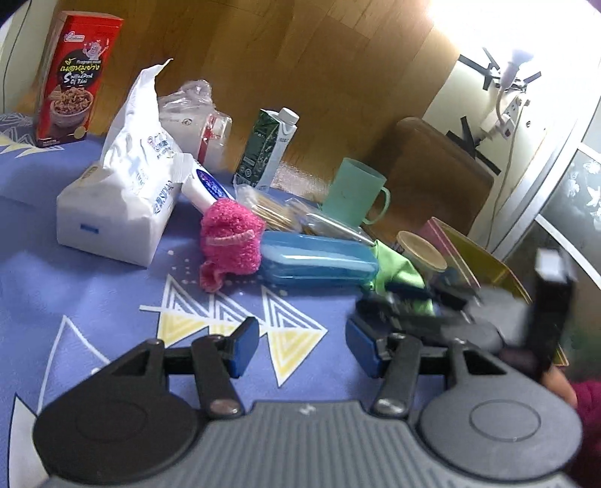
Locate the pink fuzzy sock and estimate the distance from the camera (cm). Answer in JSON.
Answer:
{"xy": [231, 240], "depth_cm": 18.7}

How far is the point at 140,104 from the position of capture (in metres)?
0.170

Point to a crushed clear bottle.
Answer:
(188, 109)

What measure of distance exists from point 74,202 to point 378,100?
47.1 cm

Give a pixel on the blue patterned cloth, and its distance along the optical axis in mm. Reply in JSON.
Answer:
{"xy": [94, 300], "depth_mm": 140}

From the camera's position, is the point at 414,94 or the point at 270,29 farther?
the point at 414,94

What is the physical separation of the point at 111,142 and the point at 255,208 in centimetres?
15.7

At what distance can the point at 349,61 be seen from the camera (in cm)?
37.6

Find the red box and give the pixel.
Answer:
[71, 79]

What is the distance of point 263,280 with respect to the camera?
236 millimetres

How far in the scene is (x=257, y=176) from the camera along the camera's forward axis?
0.368 meters

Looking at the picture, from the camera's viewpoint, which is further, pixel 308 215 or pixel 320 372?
pixel 308 215

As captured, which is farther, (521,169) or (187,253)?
(521,169)

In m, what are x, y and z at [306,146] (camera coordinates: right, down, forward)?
(-0.001, -0.193, 0.466)

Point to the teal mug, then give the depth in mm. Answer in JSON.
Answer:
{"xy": [353, 192], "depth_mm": 417}

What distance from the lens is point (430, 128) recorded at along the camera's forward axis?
464 mm

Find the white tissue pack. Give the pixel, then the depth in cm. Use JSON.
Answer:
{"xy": [117, 210], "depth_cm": 15.2}

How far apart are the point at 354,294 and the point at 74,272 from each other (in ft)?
0.832

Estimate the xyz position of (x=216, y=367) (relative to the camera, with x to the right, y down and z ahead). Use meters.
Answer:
(-0.027, 0.034, 0.076)

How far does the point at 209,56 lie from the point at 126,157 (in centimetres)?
30.5

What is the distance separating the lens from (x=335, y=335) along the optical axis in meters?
0.224

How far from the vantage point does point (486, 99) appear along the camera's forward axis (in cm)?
43.9

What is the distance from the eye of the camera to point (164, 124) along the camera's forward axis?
0.991 ft
